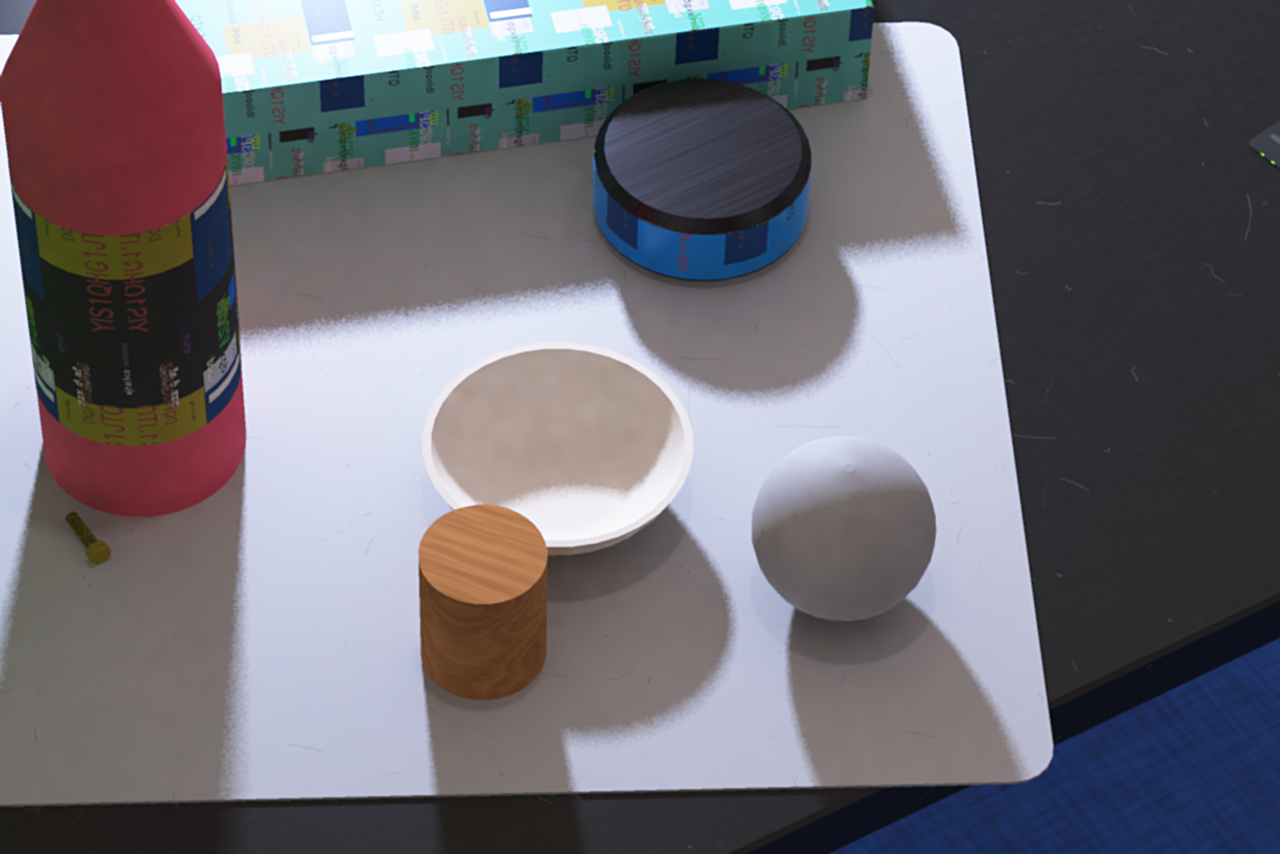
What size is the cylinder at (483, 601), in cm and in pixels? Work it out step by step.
True size ≈ 7.0 cm
Endpoints: (483, 505), (483, 699)
Size in pixels = 699 - 505 = 194 px
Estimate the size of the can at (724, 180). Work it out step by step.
True size ≈ 8.4 cm
Endpoints: (593, 174), (809, 185)
Size in pixels = √((809 - 593)² + (185 - 174)²) = 216 px
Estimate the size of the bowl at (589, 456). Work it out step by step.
True size ≈ 9.6 cm
Endpoints: (445, 388), (673, 496)
Size in pixels = √((673 - 445)² + (496 - 388)²) = 252 px
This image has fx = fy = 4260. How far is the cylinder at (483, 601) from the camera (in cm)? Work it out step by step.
Depth = focal length · true size / size in pixels = 4260 · 7.0 / 194 = 153.7 cm
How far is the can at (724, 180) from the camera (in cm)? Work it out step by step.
Depth = focal length · true size / size in pixels = 4260 · 8.4 / 216 = 165.7 cm
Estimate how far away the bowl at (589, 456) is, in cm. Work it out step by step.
Depth = focal length · true size / size in pixels = 4260 · 9.6 / 252 = 162.3 cm
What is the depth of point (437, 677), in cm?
152.4
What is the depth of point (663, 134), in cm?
166.4
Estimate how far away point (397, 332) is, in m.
1.639
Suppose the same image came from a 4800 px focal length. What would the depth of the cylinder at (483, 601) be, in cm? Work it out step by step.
Depth = focal length · true size / size in pixels = 4800 · 7.0 / 194 = 173.2 cm
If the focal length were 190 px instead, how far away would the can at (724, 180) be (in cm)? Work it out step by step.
Depth = focal length · true size / size in pixels = 190 · 8.4 / 216 = 7.4 cm
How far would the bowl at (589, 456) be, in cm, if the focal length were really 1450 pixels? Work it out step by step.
Depth = focal length · true size / size in pixels = 1450 · 9.6 / 252 = 55.2 cm
